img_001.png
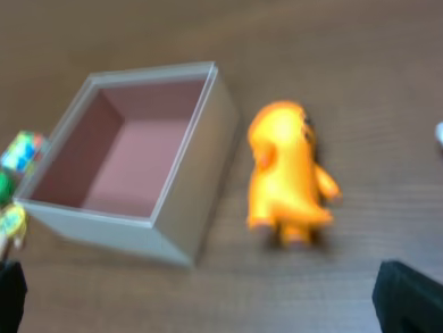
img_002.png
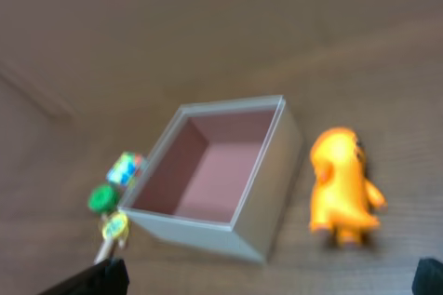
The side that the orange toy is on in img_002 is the right.
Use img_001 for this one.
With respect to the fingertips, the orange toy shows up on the right side of the frame.
